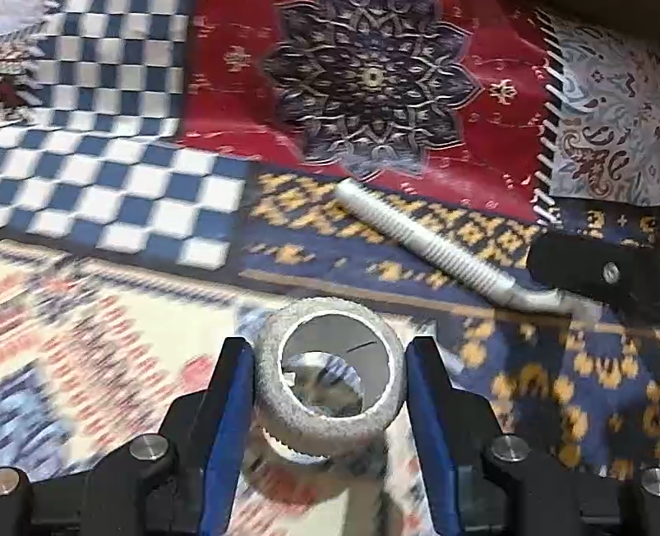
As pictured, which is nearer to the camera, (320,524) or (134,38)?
(320,524)

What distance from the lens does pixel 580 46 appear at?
0.803ft

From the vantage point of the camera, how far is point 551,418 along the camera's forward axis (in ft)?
0.516

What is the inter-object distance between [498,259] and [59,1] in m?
0.283

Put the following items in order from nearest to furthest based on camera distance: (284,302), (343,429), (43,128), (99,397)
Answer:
(343,429), (99,397), (284,302), (43,128)

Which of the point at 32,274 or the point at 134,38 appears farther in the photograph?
the point at 134,38

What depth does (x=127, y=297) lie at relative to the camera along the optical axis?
15.5 centimetres

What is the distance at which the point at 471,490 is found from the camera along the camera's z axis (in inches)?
2.84

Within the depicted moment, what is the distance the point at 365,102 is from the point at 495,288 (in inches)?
5.32

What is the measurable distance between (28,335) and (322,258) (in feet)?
0.341

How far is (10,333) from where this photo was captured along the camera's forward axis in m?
0.139

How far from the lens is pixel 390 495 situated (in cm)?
13.6

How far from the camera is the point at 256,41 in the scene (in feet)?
0.801

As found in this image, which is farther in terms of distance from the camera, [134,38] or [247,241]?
[134,38]

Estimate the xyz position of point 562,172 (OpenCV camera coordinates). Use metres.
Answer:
(0.134, -0.053, 0.265)

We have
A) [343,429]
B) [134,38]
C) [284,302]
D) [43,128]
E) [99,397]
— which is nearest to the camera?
[343,429]

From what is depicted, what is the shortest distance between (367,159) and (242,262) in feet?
0.411

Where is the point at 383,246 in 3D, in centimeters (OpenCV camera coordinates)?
(2.0, -0.8, 18.5)

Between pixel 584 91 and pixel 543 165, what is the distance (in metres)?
0.050

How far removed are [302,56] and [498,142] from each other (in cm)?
11.7

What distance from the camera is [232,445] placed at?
3.55 inches

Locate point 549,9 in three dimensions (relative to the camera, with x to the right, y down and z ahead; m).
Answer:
(0.128, -0.147, 0.244)

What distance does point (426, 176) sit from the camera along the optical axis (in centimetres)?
26.9
